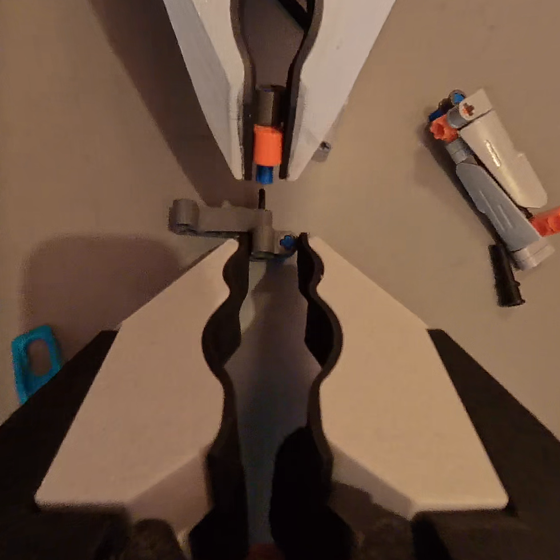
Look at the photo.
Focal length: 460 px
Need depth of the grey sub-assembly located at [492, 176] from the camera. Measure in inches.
Approximately 6.6 inches.
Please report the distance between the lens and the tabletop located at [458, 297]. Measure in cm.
Approximately 17.1 centimetres.
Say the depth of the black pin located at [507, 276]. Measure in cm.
Approximately 17.1 centimetres.
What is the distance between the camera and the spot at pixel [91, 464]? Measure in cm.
Approximately 6.7 centimetres.
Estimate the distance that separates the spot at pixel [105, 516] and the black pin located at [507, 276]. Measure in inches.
Approximately 6.2 inches.
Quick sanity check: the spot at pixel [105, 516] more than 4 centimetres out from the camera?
Yep.
